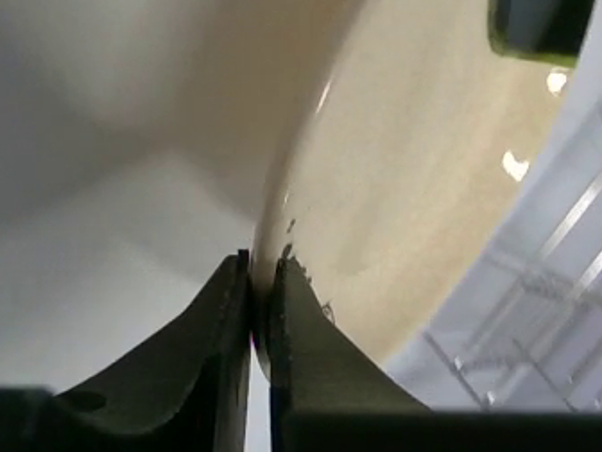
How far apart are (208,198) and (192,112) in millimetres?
33

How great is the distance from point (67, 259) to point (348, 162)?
2.97 inches

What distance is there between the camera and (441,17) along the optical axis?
0.183m

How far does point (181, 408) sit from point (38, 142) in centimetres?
9.0

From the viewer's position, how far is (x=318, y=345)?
0.314 ft

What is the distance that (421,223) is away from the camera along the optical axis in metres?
0.231

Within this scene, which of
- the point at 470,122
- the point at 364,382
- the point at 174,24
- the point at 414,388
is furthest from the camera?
the point at 414,388

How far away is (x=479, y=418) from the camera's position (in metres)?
0.033

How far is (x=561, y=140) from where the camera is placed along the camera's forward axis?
375mm

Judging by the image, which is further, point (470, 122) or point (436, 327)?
point (436, 327)

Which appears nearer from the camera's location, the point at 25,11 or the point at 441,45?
the point at 25,11

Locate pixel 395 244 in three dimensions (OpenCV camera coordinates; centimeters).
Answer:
(3.0, 0.6, 22.4)

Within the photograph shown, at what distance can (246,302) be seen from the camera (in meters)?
0.114

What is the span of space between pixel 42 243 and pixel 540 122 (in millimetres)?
163

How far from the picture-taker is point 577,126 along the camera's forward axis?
0.381 metres

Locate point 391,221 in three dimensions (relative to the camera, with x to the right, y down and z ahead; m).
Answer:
(0.028, -0.002, 0.218)

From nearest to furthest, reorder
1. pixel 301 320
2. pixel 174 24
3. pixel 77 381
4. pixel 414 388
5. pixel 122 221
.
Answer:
pixel 301 320 → pixel 174 24 → pixel 122 221 → pixel 77 381 → pixel 414 388

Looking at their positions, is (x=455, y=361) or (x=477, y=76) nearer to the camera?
(x=477, y=76)

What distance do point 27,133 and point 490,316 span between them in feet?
1.349

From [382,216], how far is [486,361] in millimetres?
404

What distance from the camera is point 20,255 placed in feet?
0.520

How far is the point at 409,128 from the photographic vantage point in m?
0.202

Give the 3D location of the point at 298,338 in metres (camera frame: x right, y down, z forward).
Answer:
(0.000, 0.015, 0.098)
